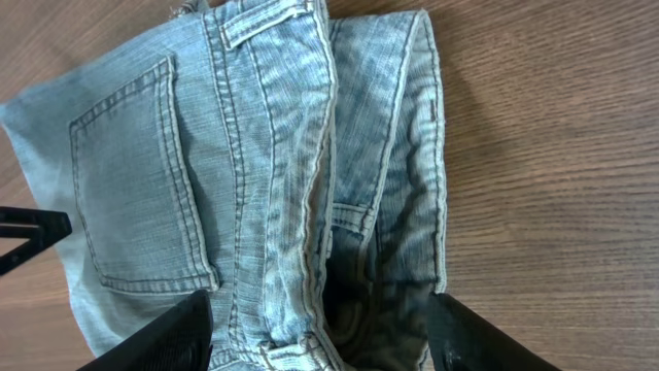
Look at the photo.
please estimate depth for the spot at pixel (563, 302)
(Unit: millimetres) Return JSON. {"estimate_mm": 160}
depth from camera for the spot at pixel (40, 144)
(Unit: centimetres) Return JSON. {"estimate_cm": 26.4}
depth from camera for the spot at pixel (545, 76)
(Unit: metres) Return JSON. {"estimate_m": 0.145}
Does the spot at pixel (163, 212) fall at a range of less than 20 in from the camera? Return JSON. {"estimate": true}
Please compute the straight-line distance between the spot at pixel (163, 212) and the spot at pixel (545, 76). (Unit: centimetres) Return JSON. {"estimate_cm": 21.7}
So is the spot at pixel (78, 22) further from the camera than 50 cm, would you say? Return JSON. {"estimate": false}
